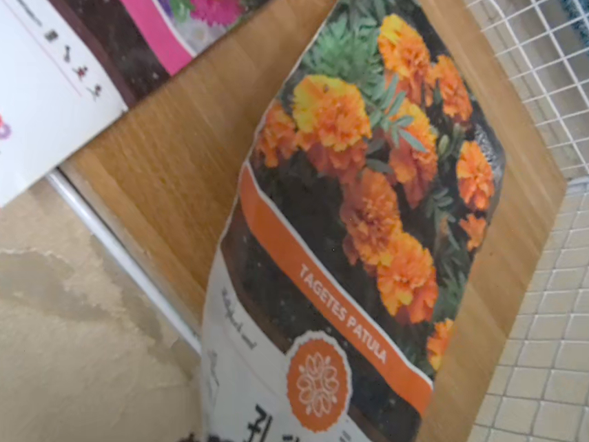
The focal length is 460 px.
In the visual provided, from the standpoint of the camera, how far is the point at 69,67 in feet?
0.357

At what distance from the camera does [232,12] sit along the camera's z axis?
146mm

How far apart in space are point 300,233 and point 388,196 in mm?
42

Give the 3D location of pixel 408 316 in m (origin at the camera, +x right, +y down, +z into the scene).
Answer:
(0.036, 0.029, 0.167)

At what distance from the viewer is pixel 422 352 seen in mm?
170

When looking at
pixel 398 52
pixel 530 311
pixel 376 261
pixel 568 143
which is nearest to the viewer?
pixel 376 261

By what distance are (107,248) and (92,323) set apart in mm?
19

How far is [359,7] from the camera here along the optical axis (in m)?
0.170

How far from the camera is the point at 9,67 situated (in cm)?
10.0

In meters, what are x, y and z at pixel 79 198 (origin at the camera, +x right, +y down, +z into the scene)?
(-0.059, -0.006, 0.118)

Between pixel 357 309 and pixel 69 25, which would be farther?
pixel 357 309

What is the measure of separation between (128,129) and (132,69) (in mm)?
15

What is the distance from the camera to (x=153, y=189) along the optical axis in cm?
12.3

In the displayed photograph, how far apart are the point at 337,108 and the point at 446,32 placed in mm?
98

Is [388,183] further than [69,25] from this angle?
Yes

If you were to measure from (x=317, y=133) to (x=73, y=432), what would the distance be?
0.348 feet

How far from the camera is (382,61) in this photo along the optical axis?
17.3 centimetres

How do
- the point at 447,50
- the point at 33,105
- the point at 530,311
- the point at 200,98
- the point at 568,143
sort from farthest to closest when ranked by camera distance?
the point at 568,143, the point at 530,311, the point at 447,50, the point at 200,98, the point at 33,105

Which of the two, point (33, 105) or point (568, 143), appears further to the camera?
point (568, 143)

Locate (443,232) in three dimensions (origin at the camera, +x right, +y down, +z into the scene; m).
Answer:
(0.052, 0.004, 0.185)

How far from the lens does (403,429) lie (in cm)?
15.9

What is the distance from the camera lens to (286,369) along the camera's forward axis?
0.131 meters

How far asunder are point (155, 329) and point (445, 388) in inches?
4.62
